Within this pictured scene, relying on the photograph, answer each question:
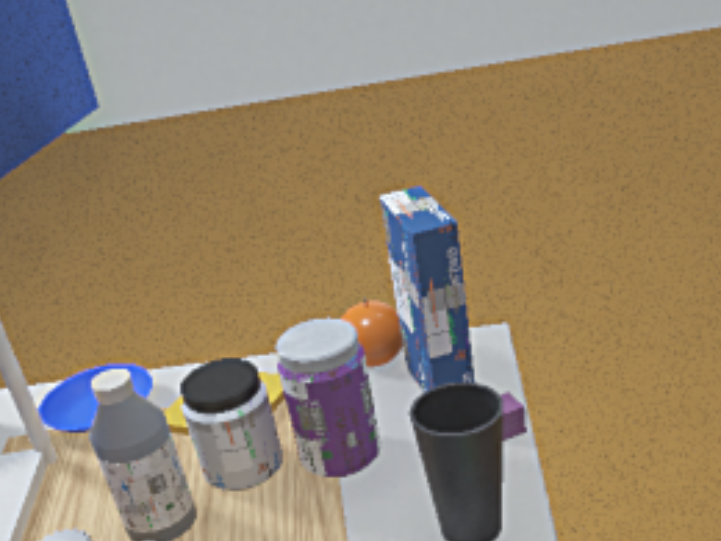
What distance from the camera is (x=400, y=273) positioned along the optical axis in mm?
844

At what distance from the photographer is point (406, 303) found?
2.798 ft

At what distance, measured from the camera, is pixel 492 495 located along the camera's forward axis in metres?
0.661

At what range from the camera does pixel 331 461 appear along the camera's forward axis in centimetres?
76.9
